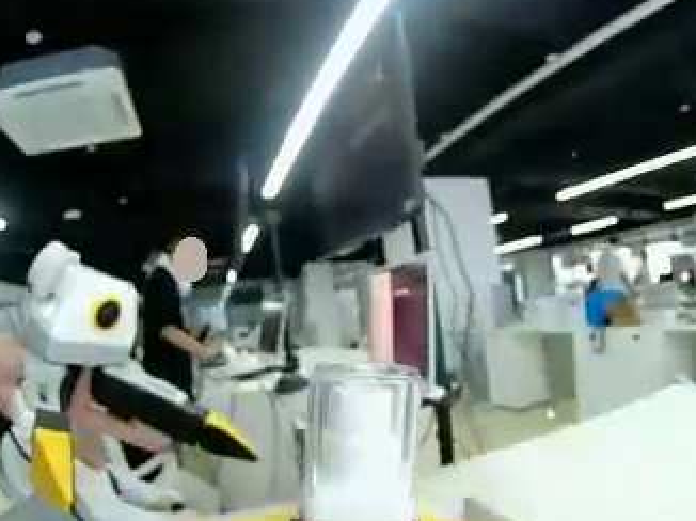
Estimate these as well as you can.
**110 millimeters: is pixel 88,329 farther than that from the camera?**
Yep.

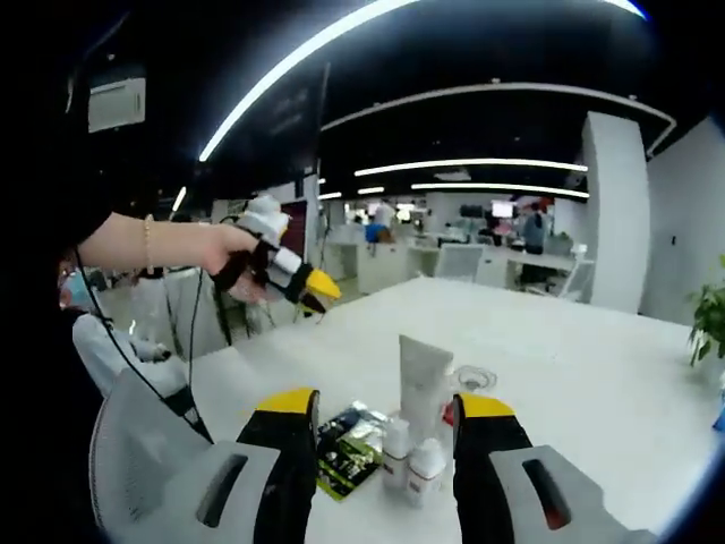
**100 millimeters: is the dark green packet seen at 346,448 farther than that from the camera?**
Yep.

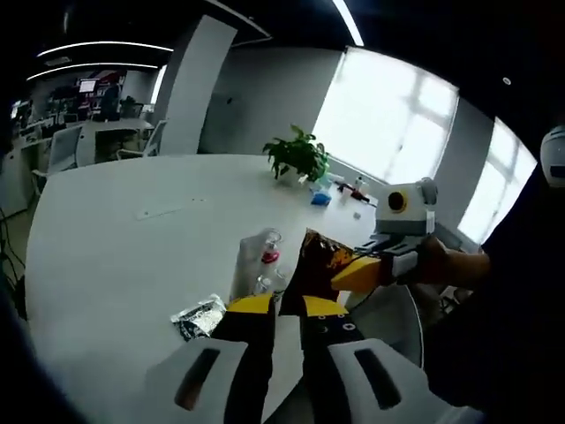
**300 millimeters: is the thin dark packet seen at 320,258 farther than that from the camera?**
Nope.

